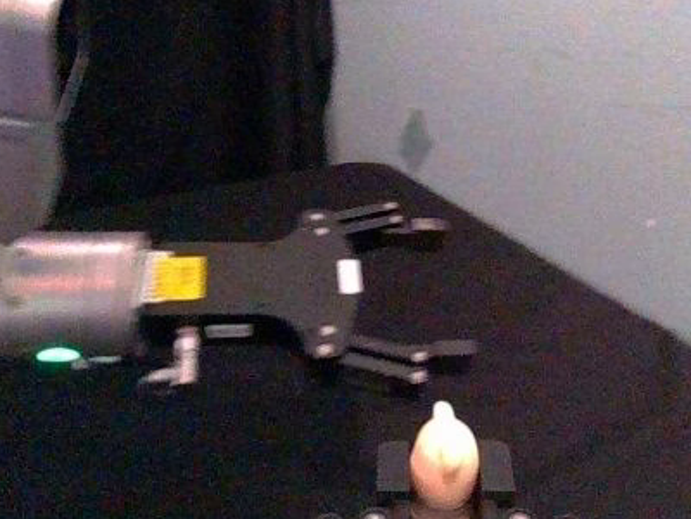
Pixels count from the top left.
Which object lies further away from the lens, point (363, 422) or point (574, 272)?
1) point (574, 272)
2) point (363, 422)
1)
Point (88, 512) — depth?
1) 10 centimeters
2) 20 centimeters
3) 37 centimeters
4) 5 centimeters
3)
Which is nearer to us in this shot, point (612, 289) or point (351, 414)?
1) point (351, 414)
2) point (612, 289)
1)
Please compare point (99, 37) and point (325, 447) and say which is nearer to the camera.
1) point (325, 447)
2) point (99, 37)
1)
how far point (99, 37) from point (88, 512)
1) 31 centimeters
2) 63 centimeters
2)
